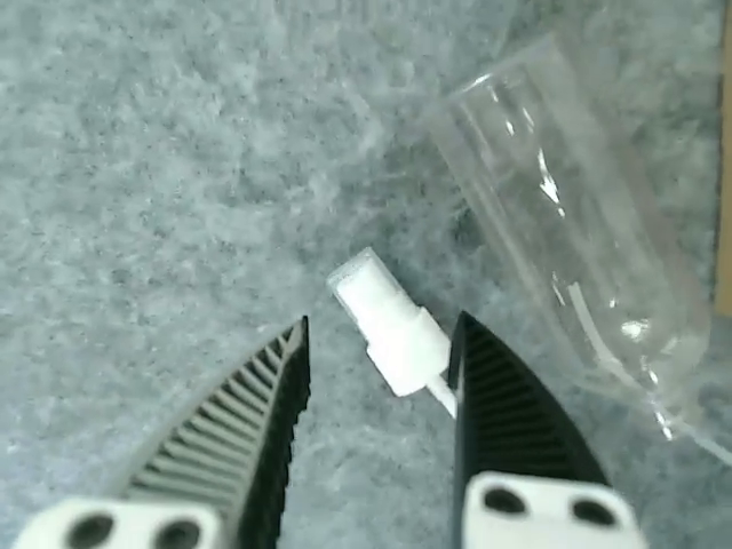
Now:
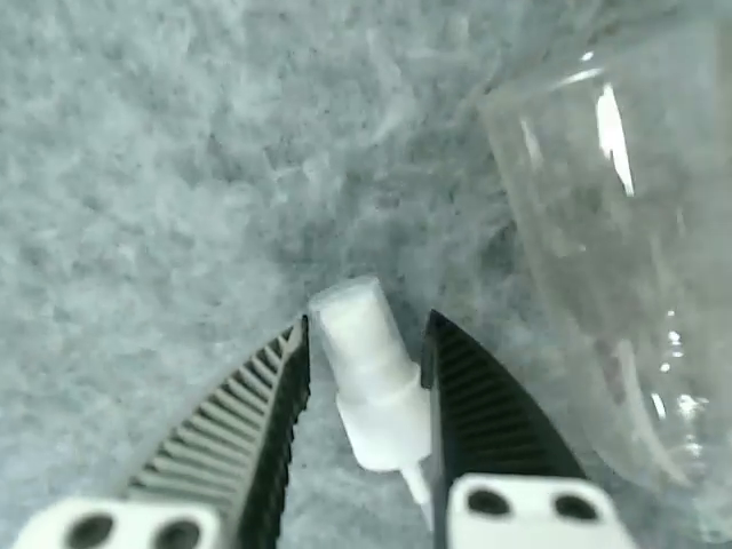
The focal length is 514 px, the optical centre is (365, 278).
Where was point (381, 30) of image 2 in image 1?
[351, 77]
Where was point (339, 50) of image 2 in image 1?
[324, 99]
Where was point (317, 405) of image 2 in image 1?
[342, 371]
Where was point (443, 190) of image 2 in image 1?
[416, 189]
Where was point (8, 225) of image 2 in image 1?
[102, 256]
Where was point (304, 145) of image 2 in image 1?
[309, 170]
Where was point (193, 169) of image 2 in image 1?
[231, 197]
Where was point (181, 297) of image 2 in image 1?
[229, 295]
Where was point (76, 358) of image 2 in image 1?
[155, 353]
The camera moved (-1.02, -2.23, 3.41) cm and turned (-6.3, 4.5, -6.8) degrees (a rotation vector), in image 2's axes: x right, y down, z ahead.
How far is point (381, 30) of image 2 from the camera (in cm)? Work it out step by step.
In image 1: (351, 77)
Lens distortion: small
Corrected for the turn = (351, 77) rotated by (6.3, -4.5, 6.8) degrees = (337, 5)
Disparity in x = 337 - 381 = -44 px
Pixels from centre = 337 - 365 = -28 px
Depth = (focal length * move right - pixels from centre * move ahead) / disparity = (514 * (-1.02) - (-28) * 3.41) / (-44) = (-524.28 - (-95.48)) / (-44) = -428.8 / (-44) = 9.7 cm
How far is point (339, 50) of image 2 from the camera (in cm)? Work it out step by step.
In image 1: (324, 99)
Lens distortion: small
Corrected for the turn = (324, 99) rotated by (6.3, -4.5, 6.8) degrees = (306, 25)
Disparity in x = 306 - 339 = -33 px
Pixels from centre = 306 - 365 = -59 px
Depth = (focal length * move right - pixels from centre * move ahead) / disparity = (514 * (-1.02) - (-59) * 3.41) / (-33) = (-524.28 - (-201.19)) / (-33) = -323.09 / (-33) = 9.8 cm
